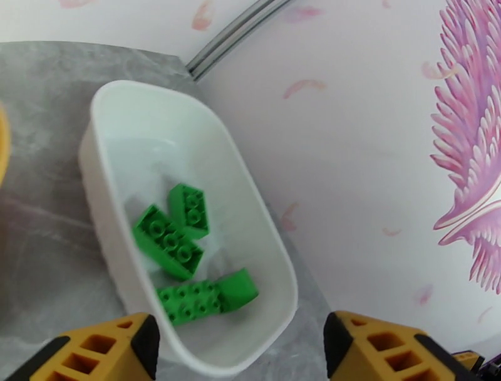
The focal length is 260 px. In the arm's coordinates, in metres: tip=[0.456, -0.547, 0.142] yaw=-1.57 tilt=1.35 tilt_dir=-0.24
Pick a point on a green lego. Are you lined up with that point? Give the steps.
Green lego: pixel (159, 235)
Where the gripper would land if it went straight down: (163, 340)
Error right in the picture ≈ 0.004 m
Error up in the picture ≈ 0.090 m
Picture right, in the arm's axes = (cos(yaw), sin(yaw)) = (cos(-1.57), sin(-1.57)) = (0.001, -1.000)
Picture up, in the arm's axes = (-sin(yaw), cos(yaw)) = (1.000, 0.001)
Move = error right × picture right + error up × picture up = 0.004 × (0.001, -1.000) + 0.090 × (1.000, 0.001) = (0.090, -0.004) m
New position = tip + move = (0.456, -0.547) + (0.090, -0.004) = (0.546, -0.551) m
Length of the move = √(0.090² + (-0.004)²) = 0.090 m
Lined up (within 0.02 m)? 0.090 ≥ 0.02, so no
